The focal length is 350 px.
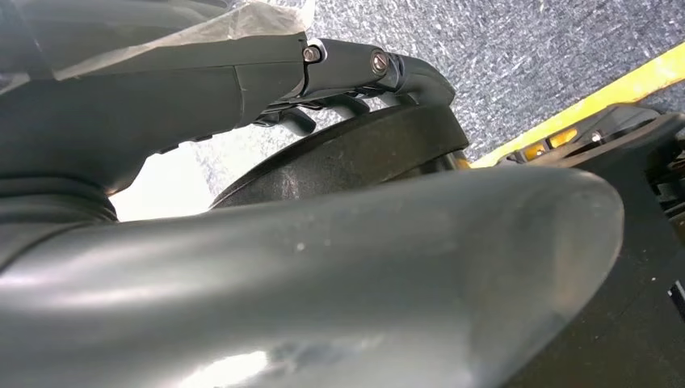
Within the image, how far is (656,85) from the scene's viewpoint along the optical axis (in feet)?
1.85

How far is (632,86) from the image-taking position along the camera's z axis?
58.4 centimetres

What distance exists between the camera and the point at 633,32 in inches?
22.55

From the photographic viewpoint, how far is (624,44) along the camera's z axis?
58.5 centimetres

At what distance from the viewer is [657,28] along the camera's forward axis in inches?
21.79
